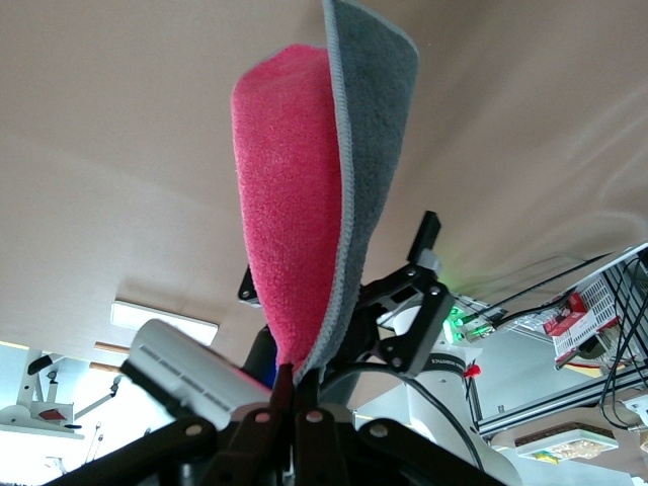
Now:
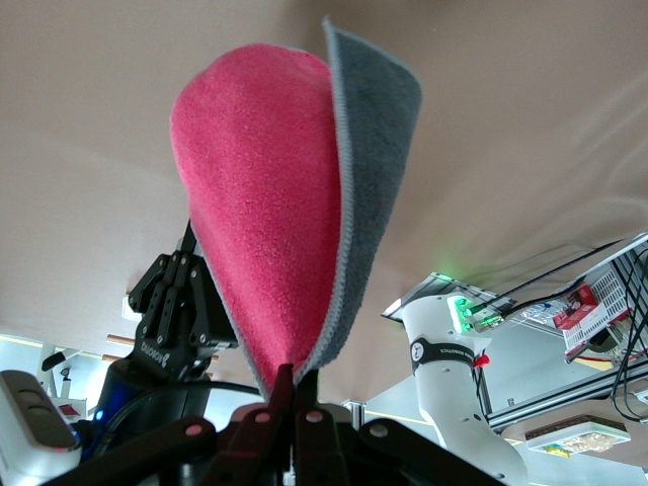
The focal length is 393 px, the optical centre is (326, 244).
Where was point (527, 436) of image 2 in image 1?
[516, 443]
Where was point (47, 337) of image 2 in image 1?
[32, 343]
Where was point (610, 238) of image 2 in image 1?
[600, 251]
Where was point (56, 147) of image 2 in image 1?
[44, 153]
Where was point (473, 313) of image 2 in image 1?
[464, 323]
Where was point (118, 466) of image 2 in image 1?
on the gripper
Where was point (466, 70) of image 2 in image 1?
[460, 84]
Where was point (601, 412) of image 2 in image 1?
[590, 420]
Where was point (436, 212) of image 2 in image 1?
hidden
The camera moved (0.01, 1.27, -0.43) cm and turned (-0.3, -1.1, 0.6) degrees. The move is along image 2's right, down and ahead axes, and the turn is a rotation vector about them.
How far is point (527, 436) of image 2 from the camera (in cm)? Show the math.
In image 1: (516, 443)
Lens distortion: small
Without the rotation = (516, 443) rotated by (0.3, 1.1, -0.6) degrees = (527, 440)
Disparity in y = 440 − 436 = 4 px, too small to triangulate
Estimated depth ≈ 157.2 cm
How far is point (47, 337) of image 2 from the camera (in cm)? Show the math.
In image 1: (32, 343)
Lens distortion: small
Without the rotation = (32, 343) rotated by (0.3, 1.1, -0.6) degrees = (45, 342)
Disparity in y = 342 − 337 = 5 px, too small to triangulate
Estimated depth ≈ 107.0 cm
